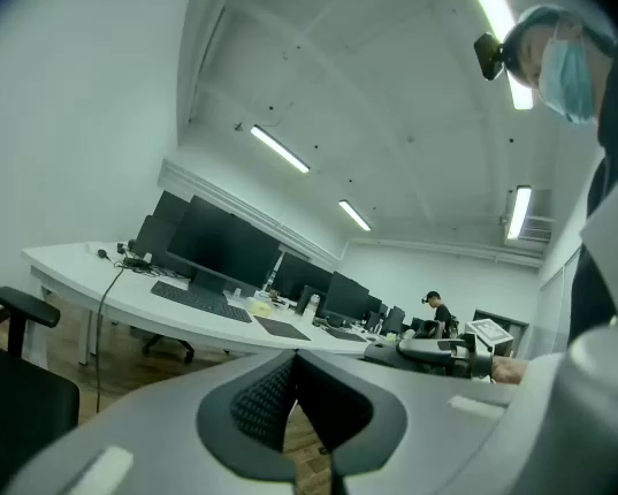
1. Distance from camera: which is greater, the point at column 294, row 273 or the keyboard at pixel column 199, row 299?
the point at column 294, row 273
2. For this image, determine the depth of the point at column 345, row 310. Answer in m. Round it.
1.4 m
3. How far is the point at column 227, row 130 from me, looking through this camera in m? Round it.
3.2 m
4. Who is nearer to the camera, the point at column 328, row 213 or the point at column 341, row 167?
the point at column 341, row 167
